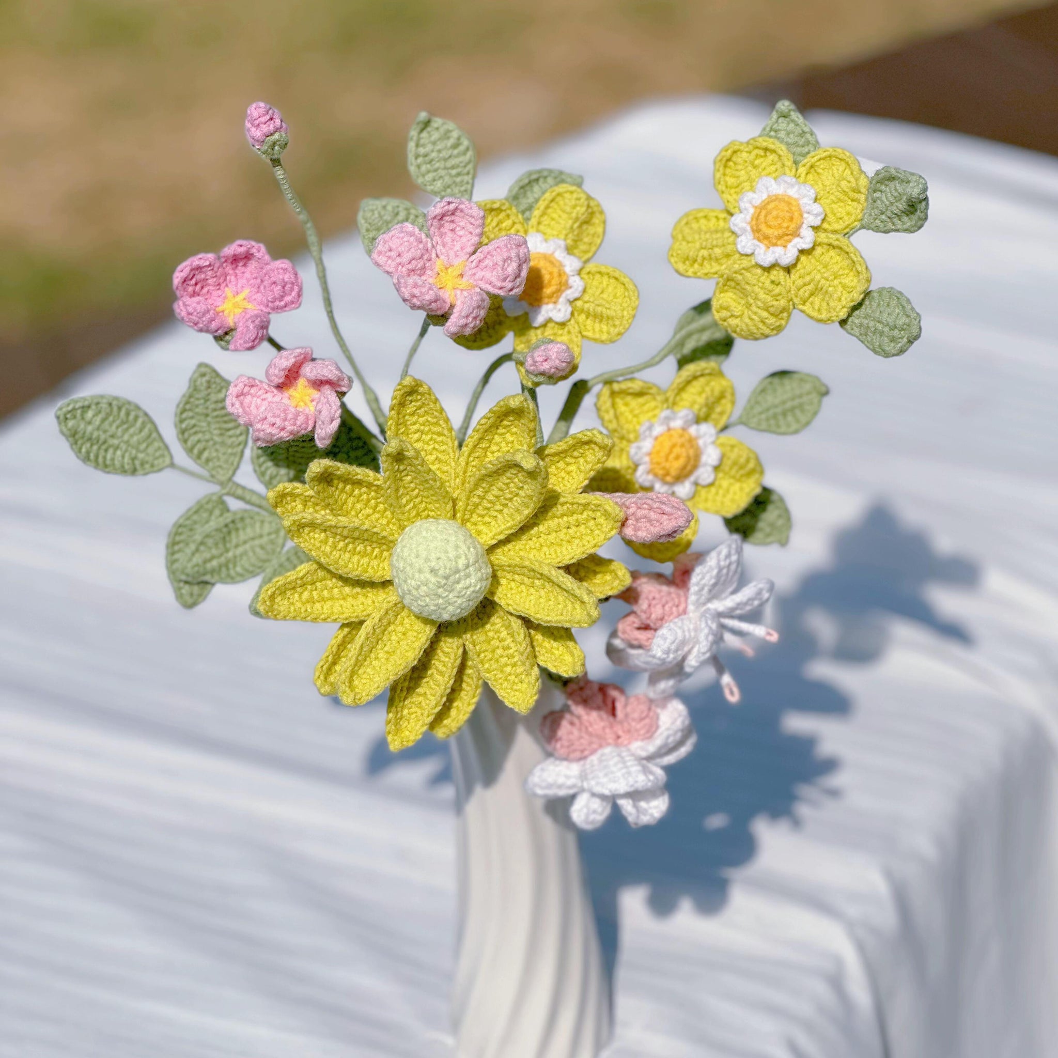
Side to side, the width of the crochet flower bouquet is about 25.0cm.
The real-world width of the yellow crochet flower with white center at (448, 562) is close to 10.8cm.
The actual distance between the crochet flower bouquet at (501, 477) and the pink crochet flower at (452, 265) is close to 6.5cm.
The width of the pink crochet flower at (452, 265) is 4.5cm.
